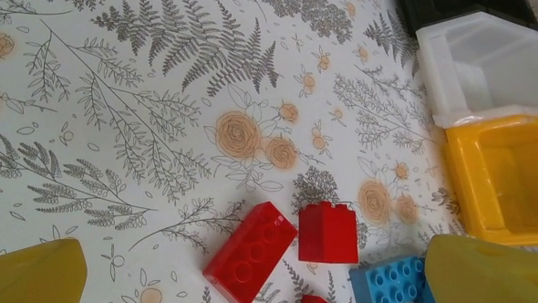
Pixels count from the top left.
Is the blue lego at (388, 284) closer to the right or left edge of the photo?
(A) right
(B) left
A
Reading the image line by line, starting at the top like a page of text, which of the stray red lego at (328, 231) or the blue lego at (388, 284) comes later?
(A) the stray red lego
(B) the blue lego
B
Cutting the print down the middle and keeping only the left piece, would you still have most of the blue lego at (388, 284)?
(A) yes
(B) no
B
